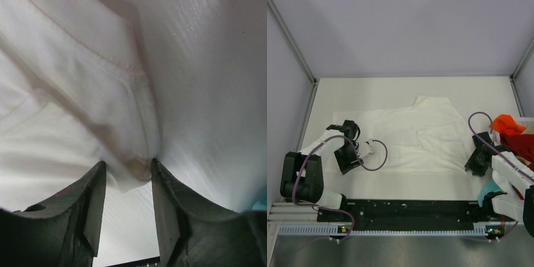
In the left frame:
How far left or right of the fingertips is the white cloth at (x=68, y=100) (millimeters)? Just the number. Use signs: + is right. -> -35
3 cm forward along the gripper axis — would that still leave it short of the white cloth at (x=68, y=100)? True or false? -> False
